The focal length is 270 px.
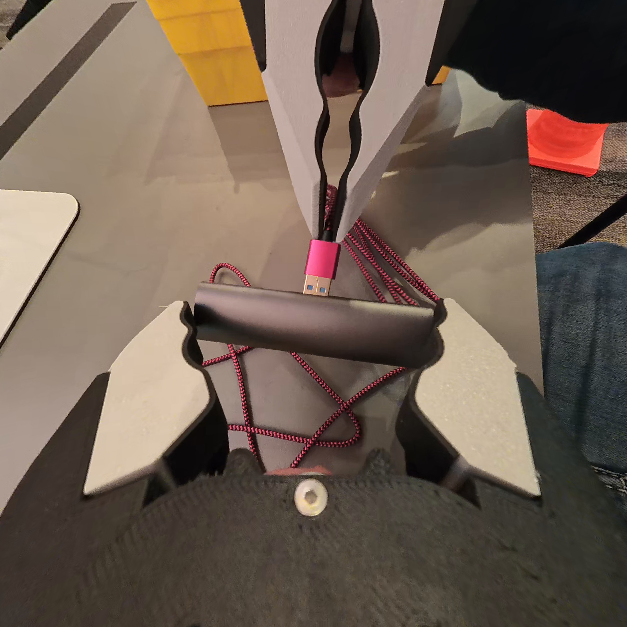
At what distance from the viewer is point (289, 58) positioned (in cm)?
9.5

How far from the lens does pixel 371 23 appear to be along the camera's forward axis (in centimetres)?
9.5

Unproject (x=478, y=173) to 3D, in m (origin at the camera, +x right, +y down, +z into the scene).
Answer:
(0.145, -0.123, 0.233)

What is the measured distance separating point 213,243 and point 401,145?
0.201 meters

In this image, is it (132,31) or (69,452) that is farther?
(132,31)

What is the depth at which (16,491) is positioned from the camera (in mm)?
54

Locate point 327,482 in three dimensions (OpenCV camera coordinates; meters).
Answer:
(0.003, 0.032, 0.051)

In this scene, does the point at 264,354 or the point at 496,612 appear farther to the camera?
the point at 264,354

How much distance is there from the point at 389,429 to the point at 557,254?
26.7cm

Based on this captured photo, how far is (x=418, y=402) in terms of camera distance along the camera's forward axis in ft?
0.232

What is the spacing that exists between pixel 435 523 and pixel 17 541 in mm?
73

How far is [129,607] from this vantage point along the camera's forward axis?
38 mm

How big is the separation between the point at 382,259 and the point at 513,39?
15.8cm

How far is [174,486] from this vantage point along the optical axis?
62mm

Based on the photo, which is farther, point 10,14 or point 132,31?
point 10,14

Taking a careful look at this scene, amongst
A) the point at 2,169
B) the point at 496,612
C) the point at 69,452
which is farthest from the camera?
the point at 2,169

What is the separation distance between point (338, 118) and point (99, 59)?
0.385 metres

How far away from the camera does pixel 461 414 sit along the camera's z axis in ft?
0.224

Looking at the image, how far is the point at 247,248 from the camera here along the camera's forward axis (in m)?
0.233

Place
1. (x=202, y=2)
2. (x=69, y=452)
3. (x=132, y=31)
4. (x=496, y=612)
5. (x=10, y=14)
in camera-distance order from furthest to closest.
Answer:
(x=10, y=14), (x=132, y=31), (x=202, y=2), (x=69, y=452), (x=496, y=612)

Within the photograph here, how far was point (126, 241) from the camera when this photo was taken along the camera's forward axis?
0.251m

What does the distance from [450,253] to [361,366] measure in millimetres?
114

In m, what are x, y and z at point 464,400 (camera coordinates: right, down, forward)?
(0.041, 0.023, 0.072)
